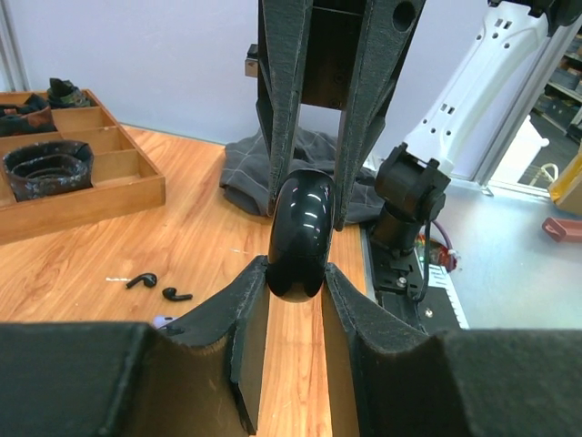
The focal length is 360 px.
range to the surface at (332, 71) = 17.4 centimetres
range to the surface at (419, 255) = 53.6 centimetres
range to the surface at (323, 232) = 11.4 centimetres
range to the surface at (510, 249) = 60.0 centimetres
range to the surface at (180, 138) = 69.7 centimetres
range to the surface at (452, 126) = 42.1 centimetres
